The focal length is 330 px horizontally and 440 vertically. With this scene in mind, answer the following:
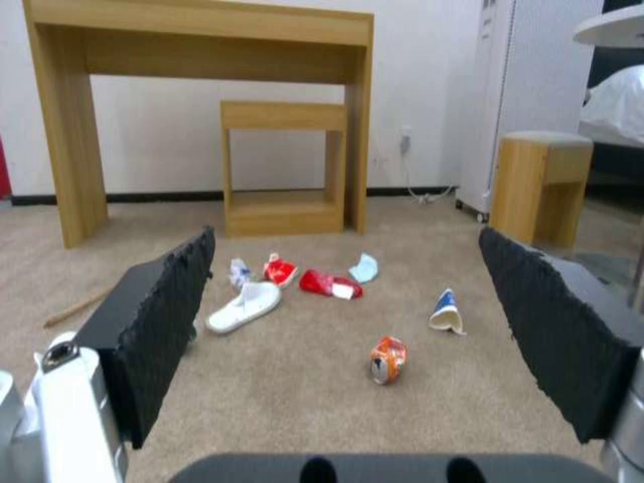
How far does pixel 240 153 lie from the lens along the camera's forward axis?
201.7 centimetres

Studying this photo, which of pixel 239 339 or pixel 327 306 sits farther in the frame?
pixel 327 306

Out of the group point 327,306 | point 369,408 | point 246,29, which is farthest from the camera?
point 246,29

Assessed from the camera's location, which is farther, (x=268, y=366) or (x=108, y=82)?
(x=108, y=82)

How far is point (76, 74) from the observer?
144.0 cm

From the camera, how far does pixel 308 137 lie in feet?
6.826

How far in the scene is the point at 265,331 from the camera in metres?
0.938

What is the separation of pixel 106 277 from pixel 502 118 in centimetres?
194.6

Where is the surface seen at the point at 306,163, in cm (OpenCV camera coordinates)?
(-11.0, -38.4, 211.3)

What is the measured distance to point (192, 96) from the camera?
6.274 feet

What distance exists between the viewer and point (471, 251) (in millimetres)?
1491

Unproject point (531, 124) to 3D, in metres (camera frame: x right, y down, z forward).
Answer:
(1.156, -0.485, 1.757)

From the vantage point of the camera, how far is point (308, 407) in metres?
0.717

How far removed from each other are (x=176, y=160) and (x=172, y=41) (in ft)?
1.857

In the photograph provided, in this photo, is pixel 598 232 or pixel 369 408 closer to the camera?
pixel 369 408

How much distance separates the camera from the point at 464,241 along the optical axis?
63.03 inches

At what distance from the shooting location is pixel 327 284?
1114 mm

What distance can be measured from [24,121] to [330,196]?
1.717 meters

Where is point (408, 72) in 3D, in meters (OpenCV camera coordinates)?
(0.571, -0.846, 2.138)

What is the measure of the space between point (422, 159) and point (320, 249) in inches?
47.23

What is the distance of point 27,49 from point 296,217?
1.598 m

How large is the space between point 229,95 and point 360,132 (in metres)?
0.903

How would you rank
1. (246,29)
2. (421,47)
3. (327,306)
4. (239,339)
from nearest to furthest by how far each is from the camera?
1. (239,339)
2. (327,306)
3. (246,29)
4. (421,47)
